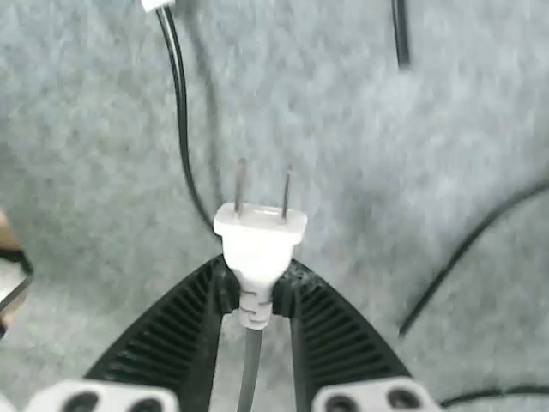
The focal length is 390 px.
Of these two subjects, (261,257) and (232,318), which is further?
(232,318)

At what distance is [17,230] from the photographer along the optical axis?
0.215 meters

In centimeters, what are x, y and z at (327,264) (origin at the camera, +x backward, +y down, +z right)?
(-19.8, 3.0, 2.3)

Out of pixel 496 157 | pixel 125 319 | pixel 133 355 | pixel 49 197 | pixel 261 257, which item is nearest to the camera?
pixel 133 355

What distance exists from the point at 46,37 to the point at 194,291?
13.5 centimetres

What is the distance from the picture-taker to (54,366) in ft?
0.879

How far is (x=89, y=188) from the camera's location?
197 mm

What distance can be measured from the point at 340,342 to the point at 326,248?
0.102 meters

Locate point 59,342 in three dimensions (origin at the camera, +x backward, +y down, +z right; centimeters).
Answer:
(-25.4, 8.9, -14.6)

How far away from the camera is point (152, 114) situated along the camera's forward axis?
0.175m

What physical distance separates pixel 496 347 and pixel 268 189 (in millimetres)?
150

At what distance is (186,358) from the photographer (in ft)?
0.289

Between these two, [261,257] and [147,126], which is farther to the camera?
[147,126]

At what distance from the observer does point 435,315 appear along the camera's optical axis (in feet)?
0.669

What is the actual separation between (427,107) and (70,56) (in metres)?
0.153

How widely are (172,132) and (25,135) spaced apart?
0.075 metres

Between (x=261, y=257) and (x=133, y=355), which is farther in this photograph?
(x=261, y=257)

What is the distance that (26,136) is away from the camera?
0.617ft

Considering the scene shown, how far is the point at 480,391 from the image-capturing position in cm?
22.5

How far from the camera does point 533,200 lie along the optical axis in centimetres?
17.0

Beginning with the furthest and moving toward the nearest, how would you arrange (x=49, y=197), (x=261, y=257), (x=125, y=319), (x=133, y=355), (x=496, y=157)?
(x=125, y=319), (x=49, y=197), (x=496, y=157), (x=261, y=257), (x=133, y=355)

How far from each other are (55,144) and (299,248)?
0.425 ft

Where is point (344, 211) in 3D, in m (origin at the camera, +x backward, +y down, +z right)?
(-0.184, 0.002, 0.030)
